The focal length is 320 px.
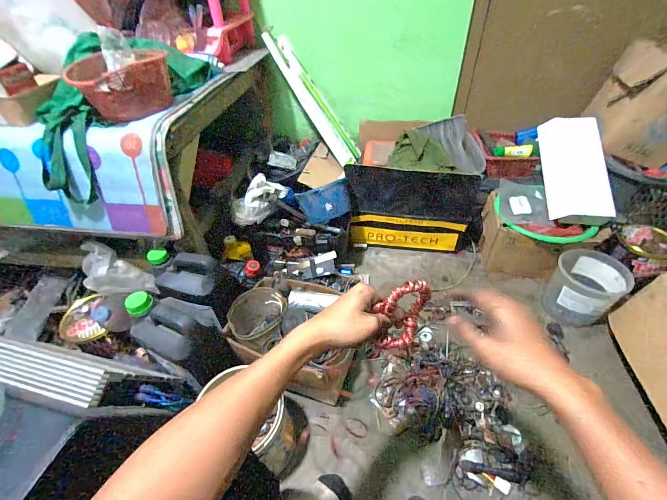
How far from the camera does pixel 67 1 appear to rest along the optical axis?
0.77 meters

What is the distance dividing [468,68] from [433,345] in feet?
3.22

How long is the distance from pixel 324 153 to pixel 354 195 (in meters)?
0.28

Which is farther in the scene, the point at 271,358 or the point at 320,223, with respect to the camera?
the point at 320,223

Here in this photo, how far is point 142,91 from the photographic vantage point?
2.184ft

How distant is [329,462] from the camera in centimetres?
70.1

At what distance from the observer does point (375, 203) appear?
3.552ft

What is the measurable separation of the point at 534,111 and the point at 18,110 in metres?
1.50

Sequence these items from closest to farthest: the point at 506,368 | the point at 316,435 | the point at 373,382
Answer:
the point at 506,368 → the point at 316,435 → the point at 373,382

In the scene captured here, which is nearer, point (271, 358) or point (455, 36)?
point (271, 358)

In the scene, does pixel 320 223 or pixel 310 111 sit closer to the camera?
pixel 320 223

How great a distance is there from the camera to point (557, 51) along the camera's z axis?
1052mm

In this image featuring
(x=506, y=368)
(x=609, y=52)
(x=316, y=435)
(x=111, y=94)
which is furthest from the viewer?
(x=609, y=52)

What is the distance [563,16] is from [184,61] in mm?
1137

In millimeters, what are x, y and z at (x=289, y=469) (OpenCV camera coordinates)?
(-94, 471, 679)

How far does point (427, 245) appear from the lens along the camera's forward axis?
45.13 inches

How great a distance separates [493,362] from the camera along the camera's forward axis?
1.103 feet

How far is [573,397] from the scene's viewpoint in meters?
0.29

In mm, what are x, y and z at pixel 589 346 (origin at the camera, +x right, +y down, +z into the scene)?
(693, 260, 859)

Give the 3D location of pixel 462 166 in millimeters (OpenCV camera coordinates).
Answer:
(423, -274, 1042)

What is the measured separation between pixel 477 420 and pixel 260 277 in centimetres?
63.5

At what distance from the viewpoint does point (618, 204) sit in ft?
3.31

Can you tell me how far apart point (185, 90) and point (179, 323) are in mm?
556
